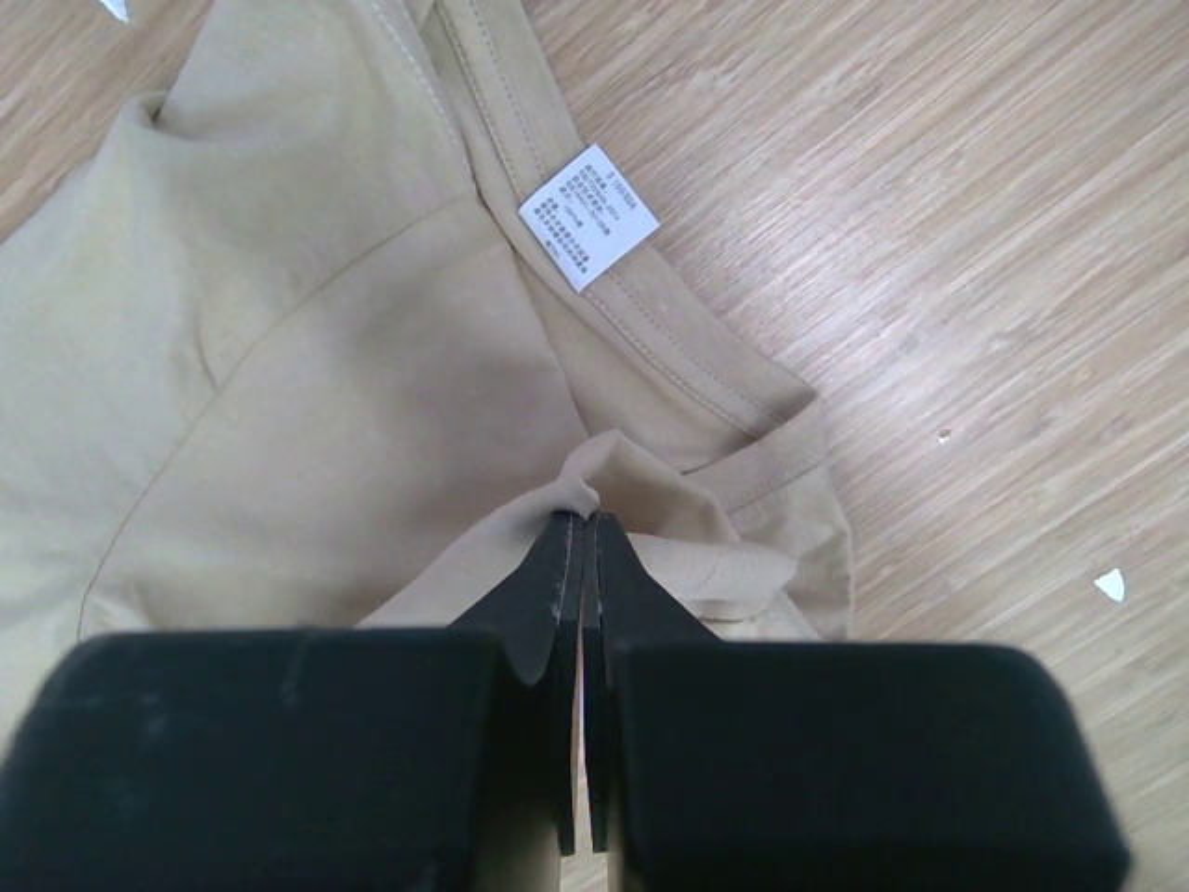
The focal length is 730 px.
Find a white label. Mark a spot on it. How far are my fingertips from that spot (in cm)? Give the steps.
Where the fingertips would meet: pixel (583, 533), depth ≈ 14.9 cm
White label: pixel (587, 218), depth ≈ 21.3 cm
Forward = object depth − fingertip depth = 21.3 − 14.9 = 6.4 cm
Right of the fingertips ≈ 0.0 cm
Down from the fingertips ≈ -8.4 cm
Distance = √(forward² + right² + down²) = √(6.4² + 0.0² + (-8.4)²) = 10.6 cm
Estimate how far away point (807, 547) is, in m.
0.239
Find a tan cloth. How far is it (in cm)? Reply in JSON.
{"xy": [307, 391], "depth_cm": 23.1}
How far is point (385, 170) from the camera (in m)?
0.214
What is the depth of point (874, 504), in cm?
25.0
